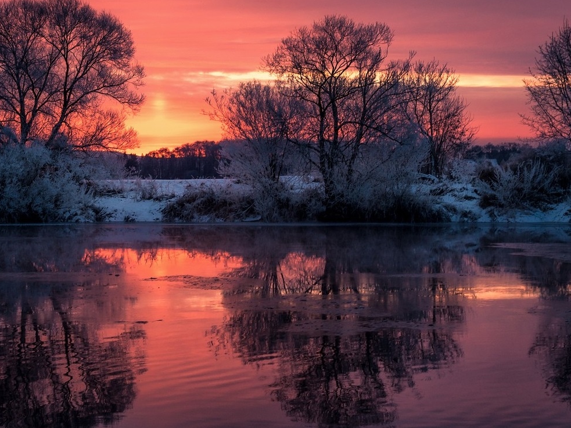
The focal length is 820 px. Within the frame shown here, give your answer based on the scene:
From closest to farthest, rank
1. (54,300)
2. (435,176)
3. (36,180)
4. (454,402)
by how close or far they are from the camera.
(454,402), (54,300), (36,180), (435,176)

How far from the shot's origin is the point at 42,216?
35.7m

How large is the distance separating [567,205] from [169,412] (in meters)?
32.2

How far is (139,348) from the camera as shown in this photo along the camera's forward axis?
31.2 ft

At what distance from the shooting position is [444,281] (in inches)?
612

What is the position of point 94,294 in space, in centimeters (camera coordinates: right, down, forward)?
(-321, 136, 1365)

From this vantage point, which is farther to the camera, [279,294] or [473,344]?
[279,294]

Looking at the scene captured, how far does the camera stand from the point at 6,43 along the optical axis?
118ft

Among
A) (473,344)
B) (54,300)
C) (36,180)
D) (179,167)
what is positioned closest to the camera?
(473,344)

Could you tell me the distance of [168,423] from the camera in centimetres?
675

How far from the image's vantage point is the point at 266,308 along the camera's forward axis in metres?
12.4

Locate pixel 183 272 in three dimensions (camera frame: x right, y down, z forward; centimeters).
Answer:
(-212, 121, 1702)

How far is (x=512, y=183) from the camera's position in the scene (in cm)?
3618

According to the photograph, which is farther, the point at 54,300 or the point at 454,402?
the point at 54,300

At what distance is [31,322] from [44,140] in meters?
27.7

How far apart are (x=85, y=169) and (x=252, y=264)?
807 inches

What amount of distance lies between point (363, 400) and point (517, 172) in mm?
32134

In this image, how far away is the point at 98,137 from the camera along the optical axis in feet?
124

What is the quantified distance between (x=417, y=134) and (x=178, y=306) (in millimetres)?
29281

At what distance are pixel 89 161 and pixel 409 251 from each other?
20.8m

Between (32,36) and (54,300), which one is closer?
(54,300)

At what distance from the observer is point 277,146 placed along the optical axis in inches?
1404

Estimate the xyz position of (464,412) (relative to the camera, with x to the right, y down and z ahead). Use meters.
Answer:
(1.51, 1.68, 7.24)
